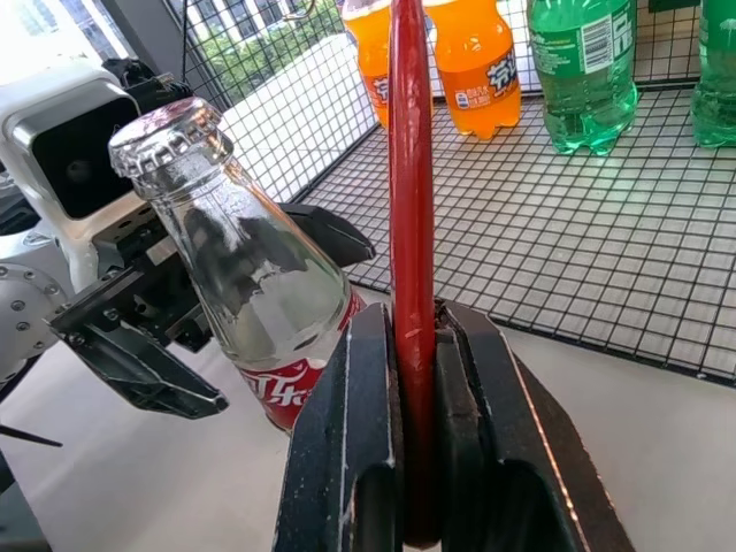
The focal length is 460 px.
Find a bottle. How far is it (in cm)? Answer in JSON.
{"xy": [280, 304], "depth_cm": 14.3}
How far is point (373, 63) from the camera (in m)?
0.414
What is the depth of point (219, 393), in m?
0.138
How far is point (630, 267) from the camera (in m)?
0.243
